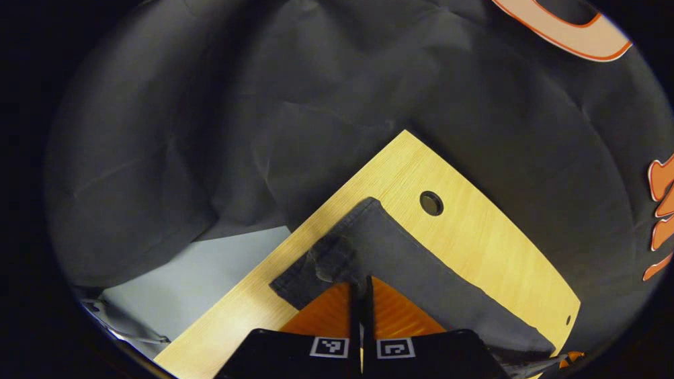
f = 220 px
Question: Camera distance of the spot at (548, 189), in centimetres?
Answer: 30.7 cm

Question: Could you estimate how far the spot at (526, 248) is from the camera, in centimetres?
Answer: 37.1 cm

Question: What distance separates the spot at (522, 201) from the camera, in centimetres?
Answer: 38.6 cm

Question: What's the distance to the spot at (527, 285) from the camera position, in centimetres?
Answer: 33.0 cm

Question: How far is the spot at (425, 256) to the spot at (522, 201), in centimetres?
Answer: 34.0 cm

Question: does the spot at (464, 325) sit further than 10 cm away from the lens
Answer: Yep

